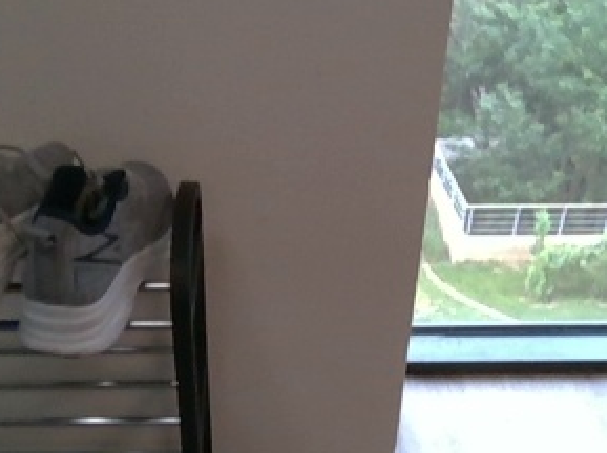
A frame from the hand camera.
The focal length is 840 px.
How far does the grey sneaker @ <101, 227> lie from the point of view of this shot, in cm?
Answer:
Roughly 60.5 cm.
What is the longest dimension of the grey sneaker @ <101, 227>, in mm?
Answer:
Roughly 140 mm.
